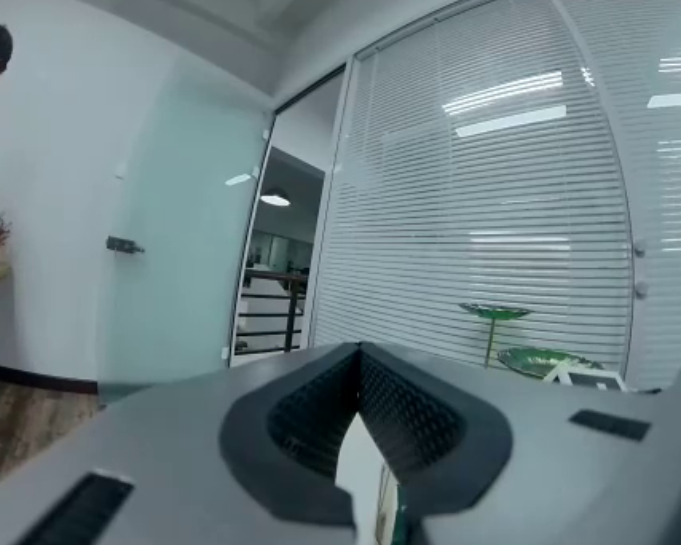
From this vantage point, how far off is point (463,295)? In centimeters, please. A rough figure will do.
67 cm.

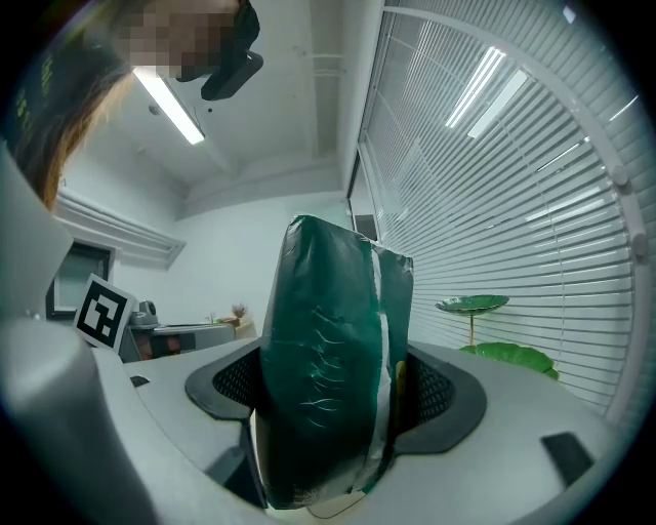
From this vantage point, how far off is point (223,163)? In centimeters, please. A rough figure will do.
211 cm.

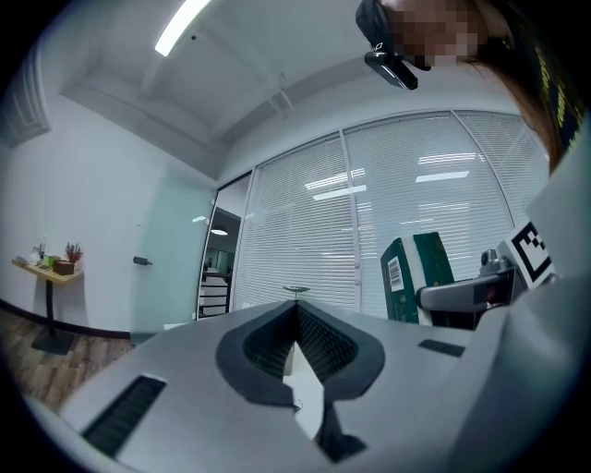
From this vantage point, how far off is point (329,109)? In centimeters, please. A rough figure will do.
136 cm.

